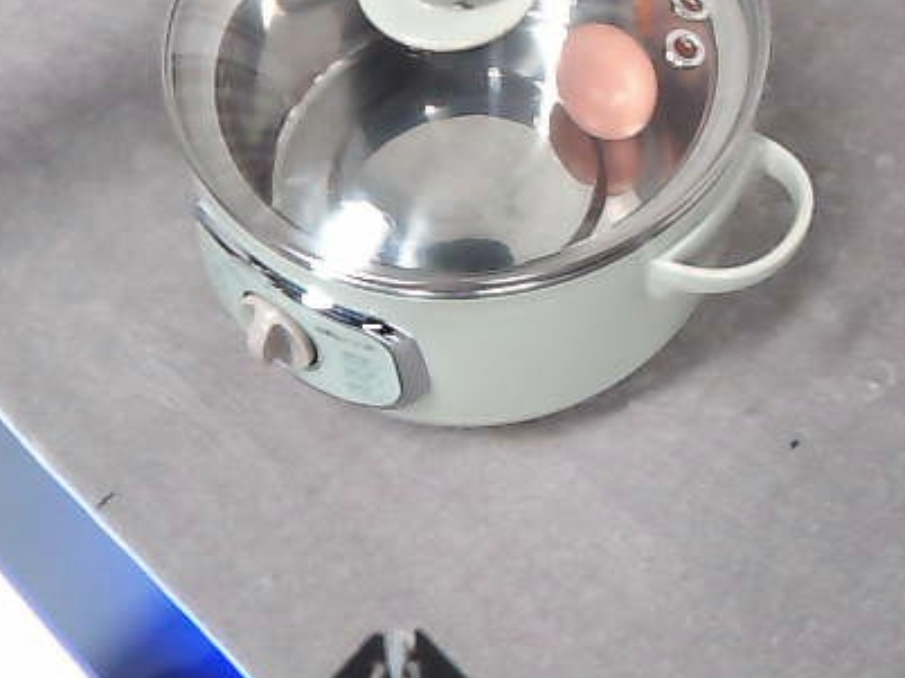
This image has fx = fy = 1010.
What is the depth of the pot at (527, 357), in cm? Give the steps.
Real size: about 23.8 cm
Opposite edges: (192, 176), (809, 176)
Apparent size = 809 - 192 = 617 px
Distance = focal length * real size / apparent size = 1010 * 23.8 / 617 = 39.0 cm
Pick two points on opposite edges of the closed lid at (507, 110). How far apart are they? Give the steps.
Real size: about 23.0 cm
Opposite edges: (172, 110), (753, 110)
Apparent size = 753 - 172 = 581 px
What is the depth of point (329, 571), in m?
0.472
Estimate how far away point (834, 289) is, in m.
0.502
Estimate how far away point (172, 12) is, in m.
0.436
